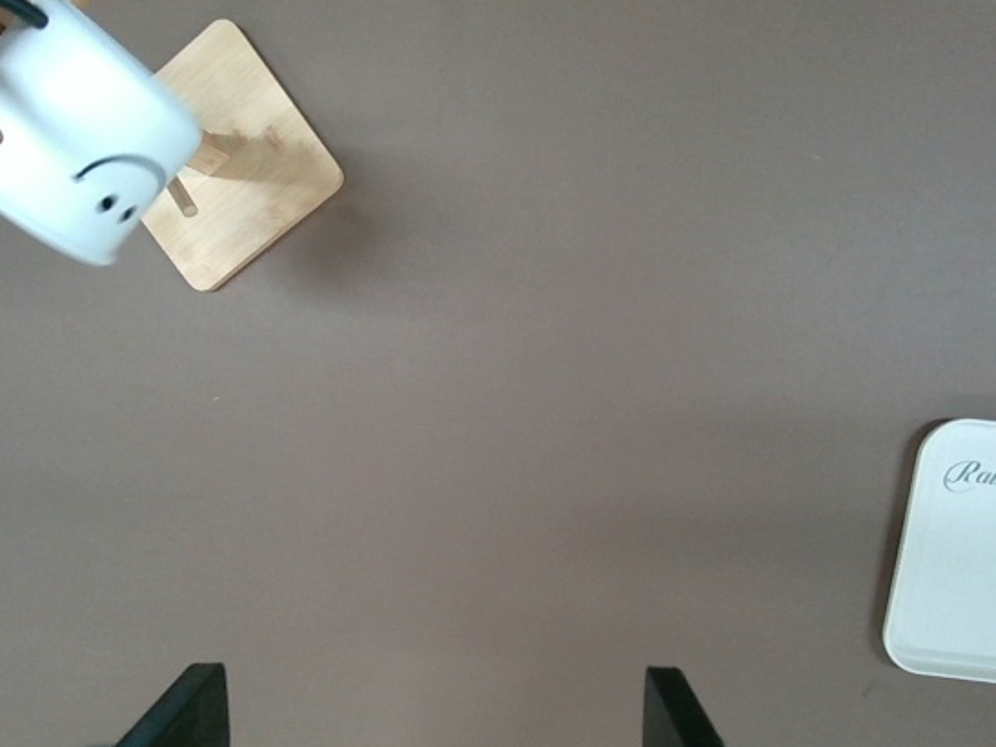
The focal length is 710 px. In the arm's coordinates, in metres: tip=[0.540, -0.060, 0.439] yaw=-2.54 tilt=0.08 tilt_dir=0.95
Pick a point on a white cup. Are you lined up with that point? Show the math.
White cup: at (97, 137)
Spot straight below the gripper: (507, 450)
Offset right in the image ~ -0.171 m
Offset up in the image ~ 0.183 m
Image right, in the arm's axes = (cos(yaw), sin(yaw)) = (cos(-2.54), sin(-2.54)) = (-0.824, -0.566)
Image up, in the arm's axes = (-sin(yaw), cos(yaw)) = (0.566, -0.824)
Move = offset right * image right + offset up * image up = -0.171 * (-0.824, -0.566) + 0.183 * (0.566, -0.824) = (0.244, -0.054) m
New position = tip + move = (0.540, -0.060) + (0.244, -0.054) = (0.784, -0.114) m
Length of the move = sqrt(0.244**2 + (-0.054)**2) = 0.250 m
Lined up (within 0.02 m)? 0.250 >= 0.02, so no
